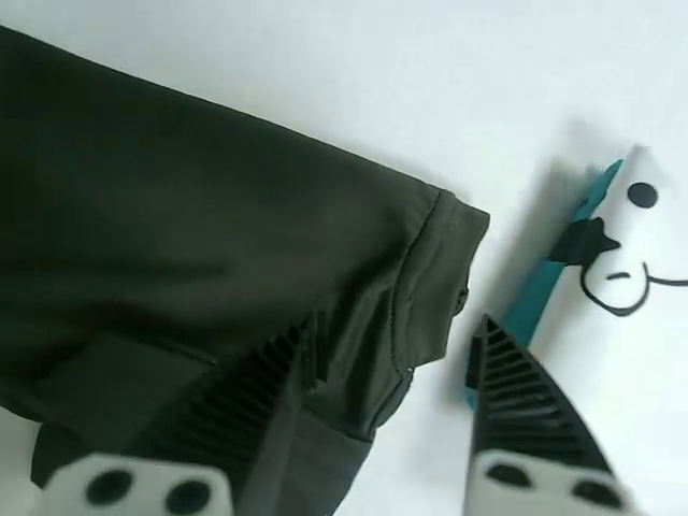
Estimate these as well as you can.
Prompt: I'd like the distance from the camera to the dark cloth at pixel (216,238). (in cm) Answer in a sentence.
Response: From the viewpoint of this photo, the dark cloth at pixel (216,238) is 20.0 cm away.

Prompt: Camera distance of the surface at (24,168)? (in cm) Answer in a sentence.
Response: From the viewpoint of this photo, the surface at (24,168) is 19.0 cm away.

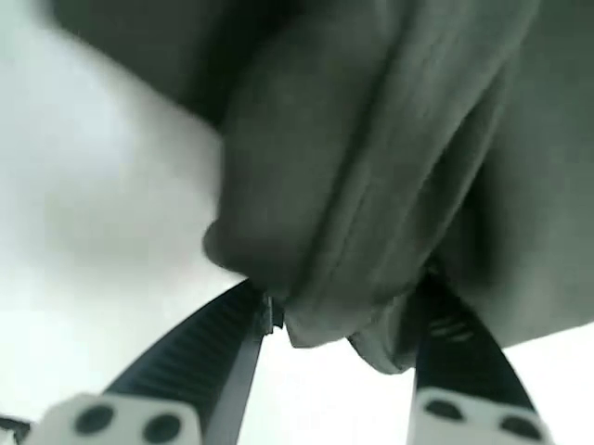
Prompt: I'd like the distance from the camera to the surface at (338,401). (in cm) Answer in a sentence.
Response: From the viewpoint of this photo, the surface at (338,401) is 20.3 cm away.

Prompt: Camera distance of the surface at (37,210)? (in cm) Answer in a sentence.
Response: From the viewpoint of this photo, the surface at (37,210) is 15.4 cm away.

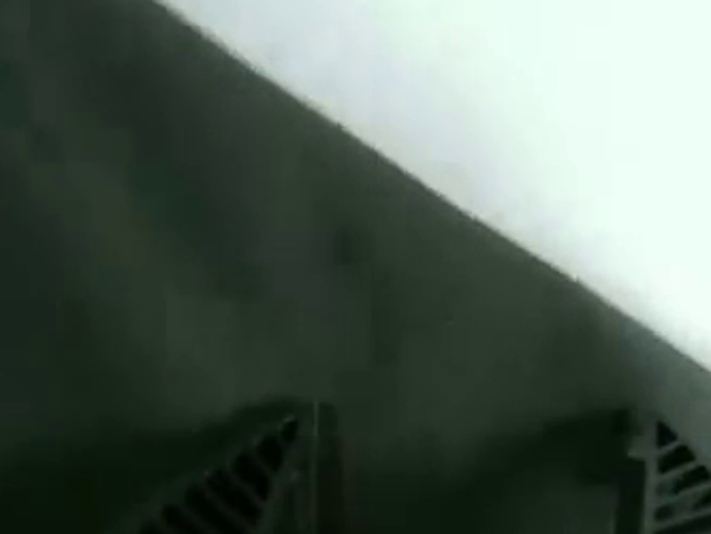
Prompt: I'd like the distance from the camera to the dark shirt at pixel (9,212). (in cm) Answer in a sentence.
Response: From the viewpoint of this photo, the dark shirt at pixel (9,212) is 14.6 cm away.

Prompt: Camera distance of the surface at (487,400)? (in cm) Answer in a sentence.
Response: From the viewpoint of this photo, the surface at (487,400) is 14.6 cm away.

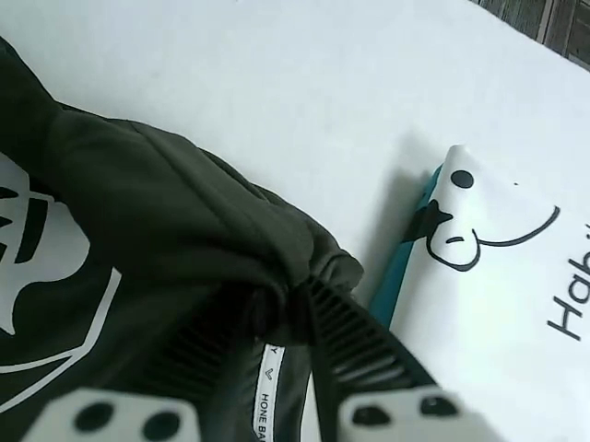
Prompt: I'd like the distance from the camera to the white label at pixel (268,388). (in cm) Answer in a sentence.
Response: From the viewpoint of this photo, the white label at pixel (268,388) is 19.1 cm away.

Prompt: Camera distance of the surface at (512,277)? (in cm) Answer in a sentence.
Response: From the viewpoint of this photo, the surface at (512,277) is 20.4 cm away.

